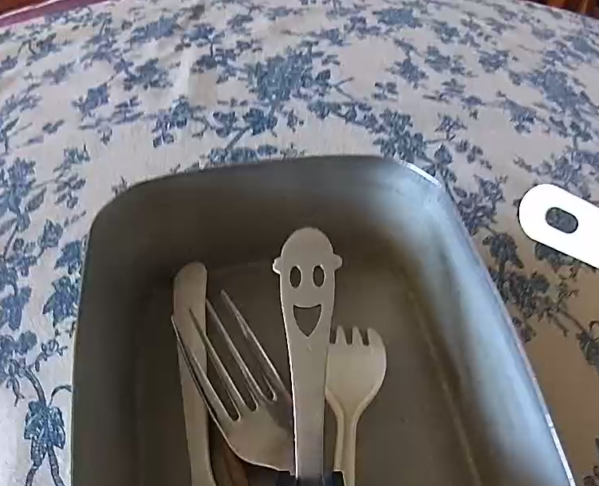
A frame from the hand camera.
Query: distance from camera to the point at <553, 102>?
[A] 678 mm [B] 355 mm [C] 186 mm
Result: [B] 355 mm
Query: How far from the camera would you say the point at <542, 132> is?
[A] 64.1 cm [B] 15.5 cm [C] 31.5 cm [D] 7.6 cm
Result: [C] 31.5 cm
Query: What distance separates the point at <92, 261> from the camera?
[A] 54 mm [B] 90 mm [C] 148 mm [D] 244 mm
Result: [C] 148 mm
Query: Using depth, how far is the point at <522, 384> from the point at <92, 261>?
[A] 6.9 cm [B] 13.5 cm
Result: [B] 13.5 cm
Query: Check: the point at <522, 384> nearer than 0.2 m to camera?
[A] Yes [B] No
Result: [A] Yes
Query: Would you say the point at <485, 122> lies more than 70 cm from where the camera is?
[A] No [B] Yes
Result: [A] No
